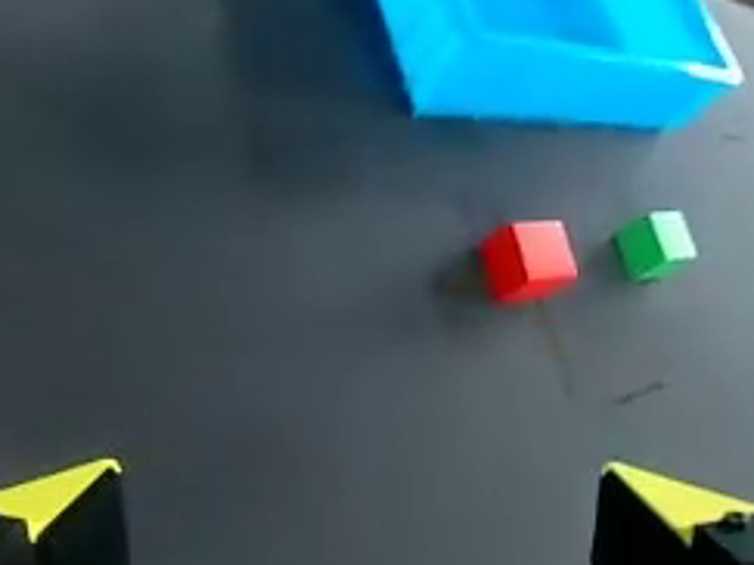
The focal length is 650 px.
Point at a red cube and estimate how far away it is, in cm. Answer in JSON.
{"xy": [532, 265], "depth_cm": 28.8}
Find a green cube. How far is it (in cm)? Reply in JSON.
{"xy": [656, 243], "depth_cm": 33.1}
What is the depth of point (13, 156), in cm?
24.7
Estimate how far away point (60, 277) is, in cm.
23.4
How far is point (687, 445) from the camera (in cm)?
31.0
